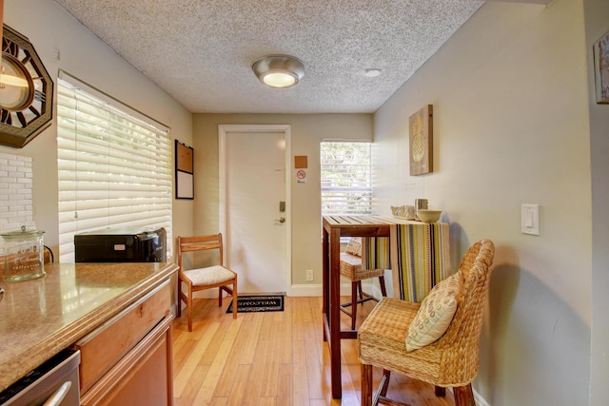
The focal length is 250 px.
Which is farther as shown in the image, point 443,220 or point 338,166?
point 338,166

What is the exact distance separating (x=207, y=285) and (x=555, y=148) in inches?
97.8

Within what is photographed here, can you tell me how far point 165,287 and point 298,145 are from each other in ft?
7.18

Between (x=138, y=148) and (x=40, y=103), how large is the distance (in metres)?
0.81

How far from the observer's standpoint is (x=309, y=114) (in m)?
2.95

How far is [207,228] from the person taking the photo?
115 inches

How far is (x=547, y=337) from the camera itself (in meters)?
0.99

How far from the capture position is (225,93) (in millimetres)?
2373

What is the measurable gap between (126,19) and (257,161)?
5.74 feet

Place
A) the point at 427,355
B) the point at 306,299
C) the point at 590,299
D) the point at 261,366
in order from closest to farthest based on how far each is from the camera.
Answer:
1. the point at 590,299
2. the point at 427,355
3. the point at 261,366
4. the point at 306,299

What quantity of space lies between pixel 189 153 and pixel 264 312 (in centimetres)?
190

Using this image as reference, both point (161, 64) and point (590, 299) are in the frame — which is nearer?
point (590, 299)

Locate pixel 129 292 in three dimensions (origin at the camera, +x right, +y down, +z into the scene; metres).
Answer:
(-0.60, 0.31, 0.85)

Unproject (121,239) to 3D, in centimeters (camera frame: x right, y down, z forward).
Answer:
(-97, 19, 133)

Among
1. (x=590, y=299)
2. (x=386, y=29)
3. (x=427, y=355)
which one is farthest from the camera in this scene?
(x=386, y=29)

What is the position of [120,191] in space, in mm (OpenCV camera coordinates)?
(-1316, -82, 1784)

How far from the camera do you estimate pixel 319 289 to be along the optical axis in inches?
117

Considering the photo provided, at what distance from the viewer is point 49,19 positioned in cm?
124

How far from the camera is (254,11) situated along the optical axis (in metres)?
1.32

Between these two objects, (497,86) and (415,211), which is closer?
(497,86)

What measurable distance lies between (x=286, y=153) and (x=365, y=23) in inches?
67.0

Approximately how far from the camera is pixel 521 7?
107 centimetres

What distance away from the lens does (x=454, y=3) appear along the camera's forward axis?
127 centimetres
